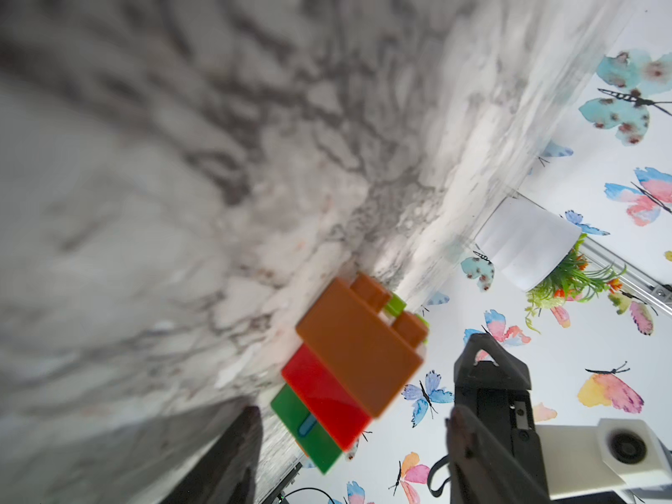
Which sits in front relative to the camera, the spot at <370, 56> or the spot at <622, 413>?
the spot at <370, 56>
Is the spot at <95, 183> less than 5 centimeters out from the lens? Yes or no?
yes
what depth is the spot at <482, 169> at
roughly 15.9 centimeters
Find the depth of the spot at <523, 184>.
roughly 63.2 centimeters
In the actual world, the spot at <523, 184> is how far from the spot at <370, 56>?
roughly 73.9 centimeters
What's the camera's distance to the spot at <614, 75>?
roughly 32.6 centimeters
